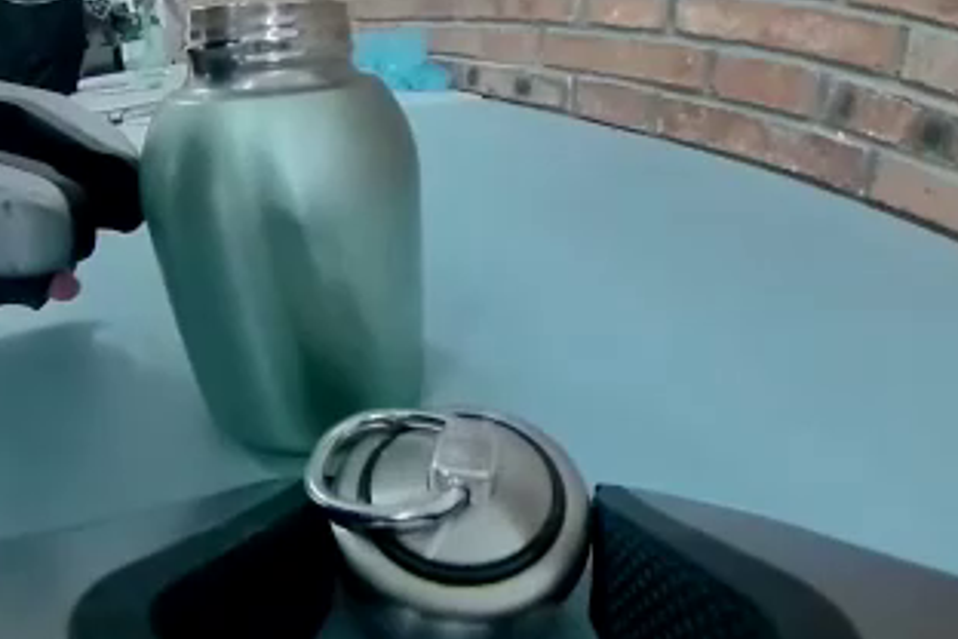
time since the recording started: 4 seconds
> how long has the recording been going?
4 seconds
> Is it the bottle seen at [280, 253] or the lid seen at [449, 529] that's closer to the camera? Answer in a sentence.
Pretty sure it's the lid.
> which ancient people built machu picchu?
the inca built machu picchu in the 15th century.
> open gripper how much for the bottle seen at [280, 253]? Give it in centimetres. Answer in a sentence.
I'd say 6 centimeters.
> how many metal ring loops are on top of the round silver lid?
just one
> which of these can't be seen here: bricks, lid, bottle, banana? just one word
banana
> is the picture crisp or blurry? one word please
blurry
